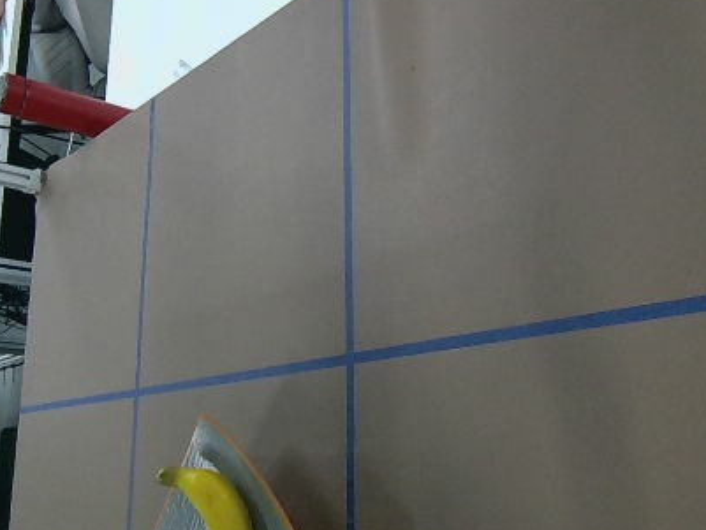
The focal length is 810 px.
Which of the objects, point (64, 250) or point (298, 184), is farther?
point (64, 250)

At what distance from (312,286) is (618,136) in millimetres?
336

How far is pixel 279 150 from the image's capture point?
0.863 m

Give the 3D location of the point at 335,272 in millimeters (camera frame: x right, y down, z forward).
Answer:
(-17, 7, 763)

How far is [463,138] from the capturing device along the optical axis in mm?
666

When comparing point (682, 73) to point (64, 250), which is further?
point (64, 250)

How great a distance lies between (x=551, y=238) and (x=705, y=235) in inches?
4.39

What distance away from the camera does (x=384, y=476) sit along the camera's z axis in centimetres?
67.7

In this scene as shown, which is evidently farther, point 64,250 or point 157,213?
point 64,250

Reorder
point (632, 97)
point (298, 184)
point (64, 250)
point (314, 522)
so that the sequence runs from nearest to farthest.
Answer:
1. point (632, 97)
2. point (314, 522)
3. point (298, 184)
4. point (64, 250)

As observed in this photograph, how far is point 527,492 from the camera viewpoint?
1.876ft

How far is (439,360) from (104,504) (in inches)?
23.51

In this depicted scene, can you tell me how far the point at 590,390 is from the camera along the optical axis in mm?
547

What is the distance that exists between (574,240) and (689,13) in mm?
165

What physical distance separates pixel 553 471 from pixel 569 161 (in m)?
0.217

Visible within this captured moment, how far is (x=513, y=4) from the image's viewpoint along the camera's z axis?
64.6 cm

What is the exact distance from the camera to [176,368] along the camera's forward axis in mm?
957

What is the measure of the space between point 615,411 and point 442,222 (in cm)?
21.2

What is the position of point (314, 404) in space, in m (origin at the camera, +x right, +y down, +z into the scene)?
(-0.036, 0.130, 0.758)

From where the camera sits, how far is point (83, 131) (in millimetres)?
1315

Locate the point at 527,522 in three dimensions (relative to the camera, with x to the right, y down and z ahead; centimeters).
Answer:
(12.1, 17.8, 56.8)

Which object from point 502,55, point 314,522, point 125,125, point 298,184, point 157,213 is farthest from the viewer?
point 125,125

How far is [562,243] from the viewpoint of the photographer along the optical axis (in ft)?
1.903
